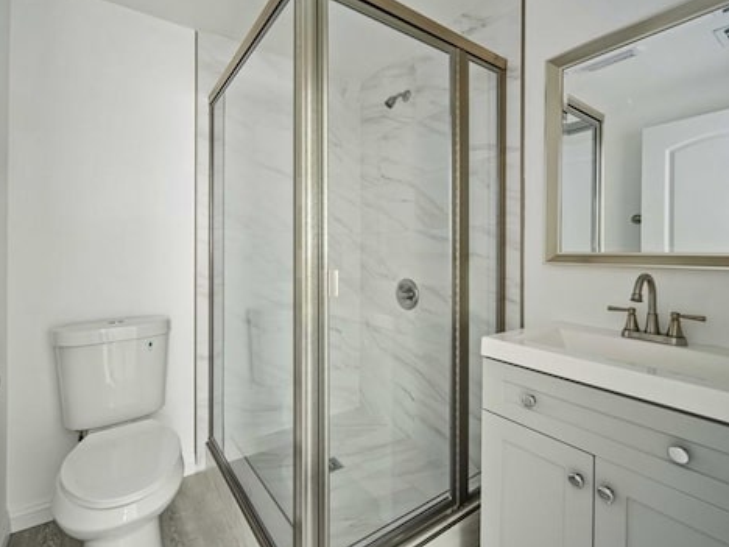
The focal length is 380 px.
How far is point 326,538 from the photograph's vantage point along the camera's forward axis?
3.84 feet

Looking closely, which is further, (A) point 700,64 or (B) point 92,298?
(B) point 92,298

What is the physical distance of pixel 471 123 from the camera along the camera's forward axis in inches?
64.8

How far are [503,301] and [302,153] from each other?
44.3 inches

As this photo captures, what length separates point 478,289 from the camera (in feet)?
5.55

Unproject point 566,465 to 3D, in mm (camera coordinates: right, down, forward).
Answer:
(525, 505, 1054)

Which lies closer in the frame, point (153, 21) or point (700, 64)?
point (700, 64)

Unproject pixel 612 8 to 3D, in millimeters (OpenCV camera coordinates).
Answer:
(878, -945, 1434)

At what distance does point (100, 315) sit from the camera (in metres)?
1.68

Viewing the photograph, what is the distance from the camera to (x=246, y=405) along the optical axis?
1664mm

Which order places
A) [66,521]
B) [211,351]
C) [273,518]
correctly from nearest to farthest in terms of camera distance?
[66,521]
[273,518]
[211,351]

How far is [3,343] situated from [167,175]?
3.21 ft

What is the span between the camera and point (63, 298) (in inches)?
62.6

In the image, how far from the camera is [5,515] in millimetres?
1469

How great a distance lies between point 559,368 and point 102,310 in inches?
72.1

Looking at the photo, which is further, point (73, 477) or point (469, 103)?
point (469, 103)

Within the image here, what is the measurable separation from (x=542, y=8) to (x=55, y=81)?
2.06m

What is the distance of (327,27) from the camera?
3.76 ft

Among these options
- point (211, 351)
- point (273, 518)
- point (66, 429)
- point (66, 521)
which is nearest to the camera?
point (66, 521)

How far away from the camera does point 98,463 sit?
1.28 m

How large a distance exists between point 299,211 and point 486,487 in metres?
1.05

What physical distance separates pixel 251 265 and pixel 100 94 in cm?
107

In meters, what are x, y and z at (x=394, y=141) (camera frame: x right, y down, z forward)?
(0.13, -0.60, 1.75)
